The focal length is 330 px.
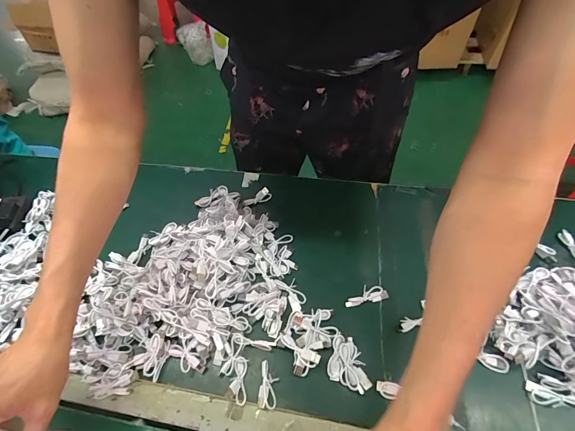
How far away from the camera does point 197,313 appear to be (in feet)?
1.51

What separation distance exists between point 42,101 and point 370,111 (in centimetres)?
186.0

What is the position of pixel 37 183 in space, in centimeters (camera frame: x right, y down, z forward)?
(-53.1, -6.9, 66.3)

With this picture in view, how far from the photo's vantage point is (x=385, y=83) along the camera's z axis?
59.2 centimetres

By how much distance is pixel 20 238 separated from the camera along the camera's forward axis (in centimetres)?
57.1

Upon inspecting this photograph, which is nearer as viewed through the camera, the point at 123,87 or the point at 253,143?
the point at 123,87

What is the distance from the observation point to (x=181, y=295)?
47.7 cm

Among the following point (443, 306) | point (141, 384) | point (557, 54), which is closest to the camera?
point (557, 54)

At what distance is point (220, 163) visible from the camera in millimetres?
1859

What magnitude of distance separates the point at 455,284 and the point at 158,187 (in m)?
0.56

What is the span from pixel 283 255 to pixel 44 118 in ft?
6.79

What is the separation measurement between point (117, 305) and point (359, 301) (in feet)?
1.19

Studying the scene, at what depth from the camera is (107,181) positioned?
0.38 meters

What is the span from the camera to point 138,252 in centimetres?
55.9

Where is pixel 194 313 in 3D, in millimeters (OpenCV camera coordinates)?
(-132, 139, 460)

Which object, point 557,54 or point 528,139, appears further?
point 528,139

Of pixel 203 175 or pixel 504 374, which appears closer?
pixel 504 374

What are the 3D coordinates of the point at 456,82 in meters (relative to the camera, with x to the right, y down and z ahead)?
(0.926, -0.736, 1.942)

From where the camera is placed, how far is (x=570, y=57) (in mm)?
252

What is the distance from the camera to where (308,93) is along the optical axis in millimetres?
631

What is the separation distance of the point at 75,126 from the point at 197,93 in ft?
6.55

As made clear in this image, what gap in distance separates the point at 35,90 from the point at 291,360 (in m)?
2.01

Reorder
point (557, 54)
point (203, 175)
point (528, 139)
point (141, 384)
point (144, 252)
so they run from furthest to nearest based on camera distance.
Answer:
point (203, 175) > point (144, 252) > point (141, 384) > point (528, 139) > point (557, 54)
